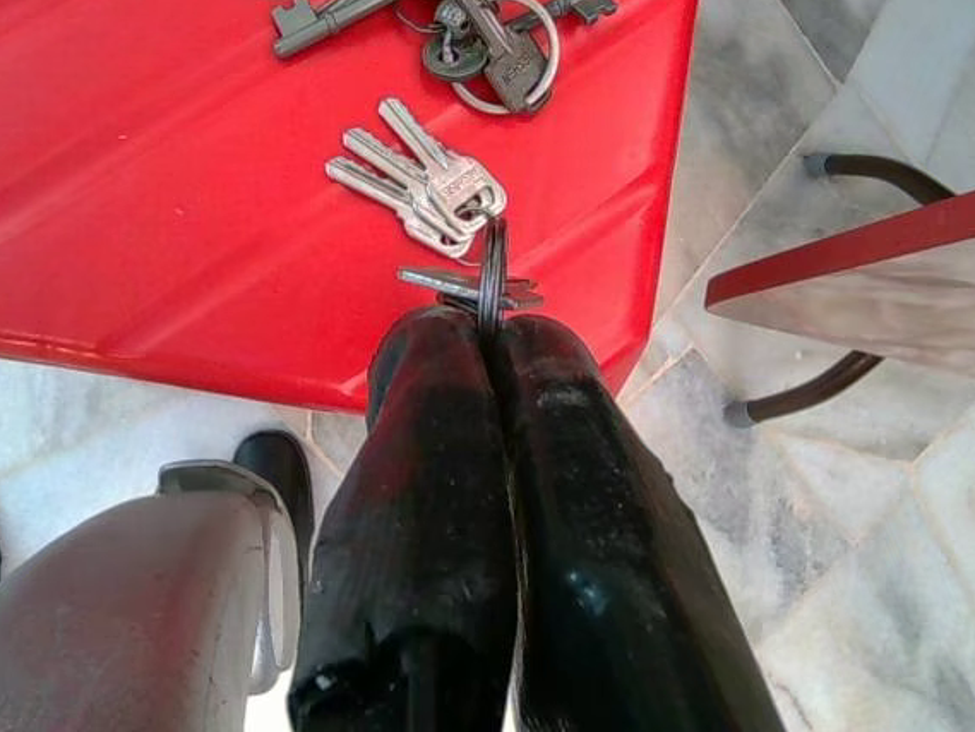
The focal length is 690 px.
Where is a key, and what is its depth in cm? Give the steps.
Position in the image: (341, 170)
Edges: (334, 159), (466, 255)
Span in pixels = √((466 − 334)² + (255 − 159)²) = 163 px
Actual span ≈ 4.6 cm
Distance from the camera = focal length × actual span / span in pixels = 690 × 4.6 / 163 = 19.5 cm
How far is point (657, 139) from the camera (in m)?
0.211
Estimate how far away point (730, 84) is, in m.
0.708
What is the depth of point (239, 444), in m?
0.603
